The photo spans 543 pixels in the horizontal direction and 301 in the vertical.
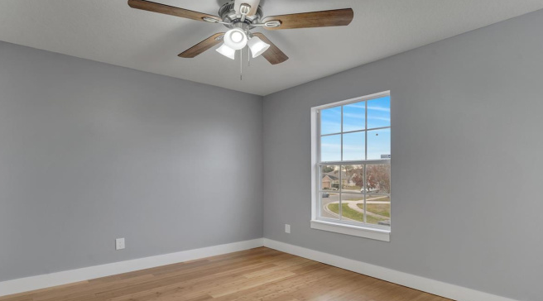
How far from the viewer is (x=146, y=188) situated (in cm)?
378

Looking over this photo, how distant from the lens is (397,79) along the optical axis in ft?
11.8

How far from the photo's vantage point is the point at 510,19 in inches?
114

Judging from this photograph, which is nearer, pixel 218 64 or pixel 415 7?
pixel 415 7

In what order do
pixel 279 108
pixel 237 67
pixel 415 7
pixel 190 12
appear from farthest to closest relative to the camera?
pixel 279 108 → pixel 237 67 → pixel 415 7 → pixel 190 12

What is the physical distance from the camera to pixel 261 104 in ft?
17.1

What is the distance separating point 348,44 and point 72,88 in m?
2.96

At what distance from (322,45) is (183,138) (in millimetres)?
2127

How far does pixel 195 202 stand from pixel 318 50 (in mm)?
2488

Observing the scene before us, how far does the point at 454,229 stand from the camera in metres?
3.11

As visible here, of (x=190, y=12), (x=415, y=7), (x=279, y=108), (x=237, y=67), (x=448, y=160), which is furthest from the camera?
(x=279, y=108)

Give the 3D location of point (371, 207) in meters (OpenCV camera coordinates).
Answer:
(1.17, 0.69, 3.82)

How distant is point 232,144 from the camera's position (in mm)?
4753

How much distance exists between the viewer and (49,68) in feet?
10.3

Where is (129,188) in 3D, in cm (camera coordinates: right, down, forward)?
(-173, 46, 363)

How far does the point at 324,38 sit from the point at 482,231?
7.38 ft

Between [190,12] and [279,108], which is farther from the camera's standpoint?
[279,108]

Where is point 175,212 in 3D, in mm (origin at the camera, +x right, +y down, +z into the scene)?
(-1292, 833, 4009)

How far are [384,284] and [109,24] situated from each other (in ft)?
12.2

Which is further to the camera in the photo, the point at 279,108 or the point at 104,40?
the point at 279,108

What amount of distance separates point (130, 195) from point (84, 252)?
0.80 meters

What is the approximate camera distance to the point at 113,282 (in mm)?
3184

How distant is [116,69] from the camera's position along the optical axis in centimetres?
363
